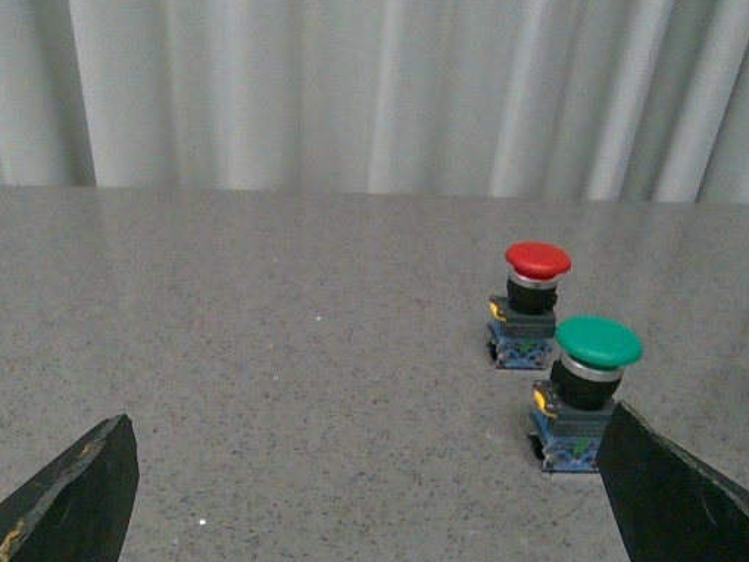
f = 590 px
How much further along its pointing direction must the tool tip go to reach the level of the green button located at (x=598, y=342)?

15.0 cm

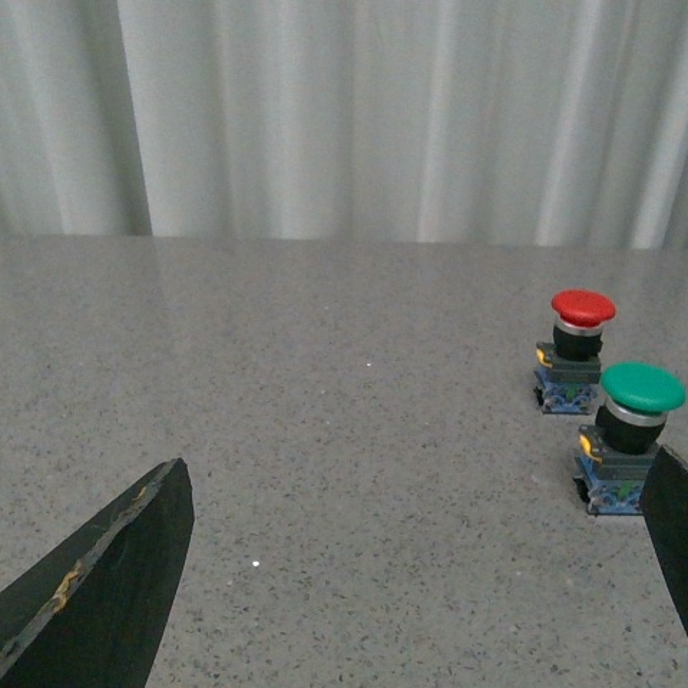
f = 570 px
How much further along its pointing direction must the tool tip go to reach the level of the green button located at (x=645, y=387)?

14.8 cm

